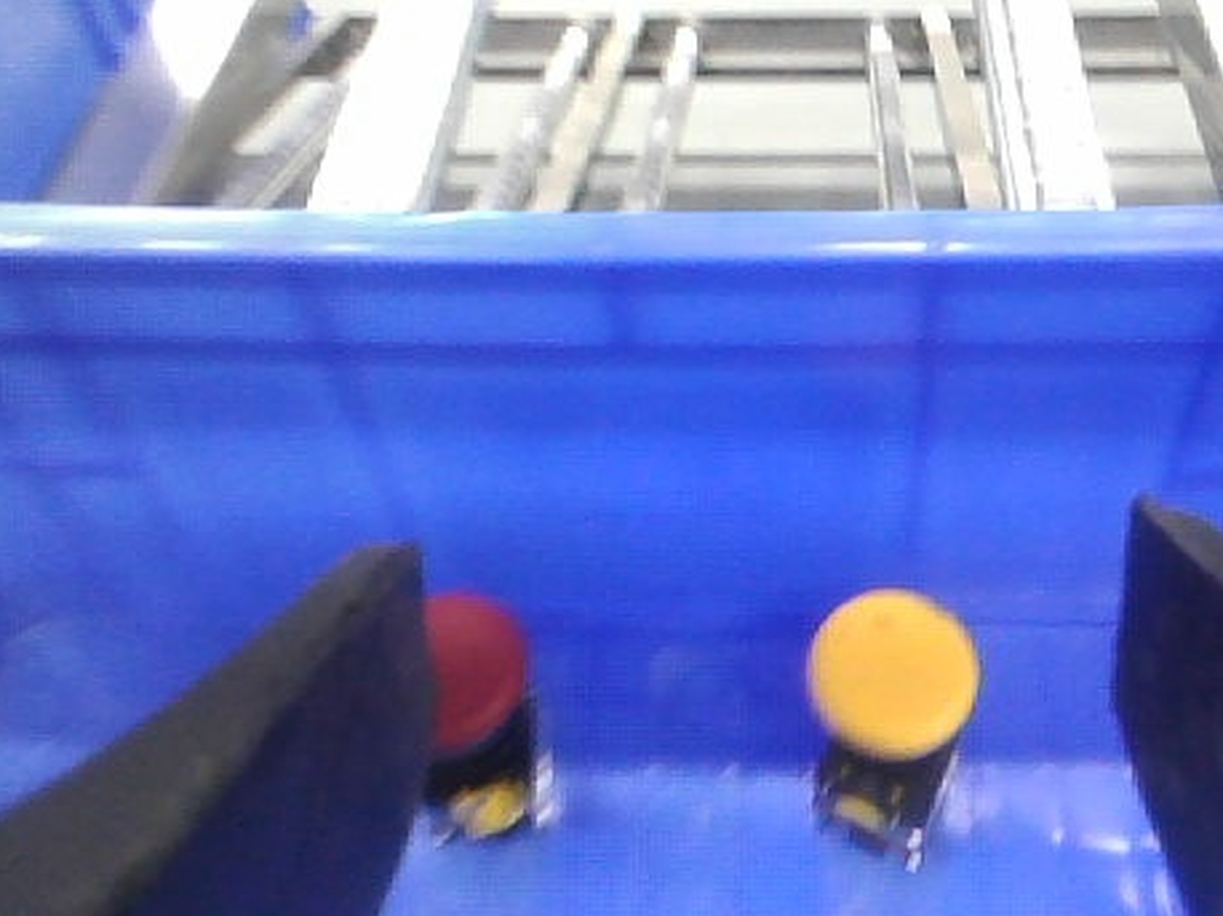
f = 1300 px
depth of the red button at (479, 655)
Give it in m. 0.303
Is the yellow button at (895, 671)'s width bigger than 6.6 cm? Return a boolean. false
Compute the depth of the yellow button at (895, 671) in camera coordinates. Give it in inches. 11.6
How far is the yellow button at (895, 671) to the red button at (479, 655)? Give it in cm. 9.6
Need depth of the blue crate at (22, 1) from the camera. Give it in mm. 501
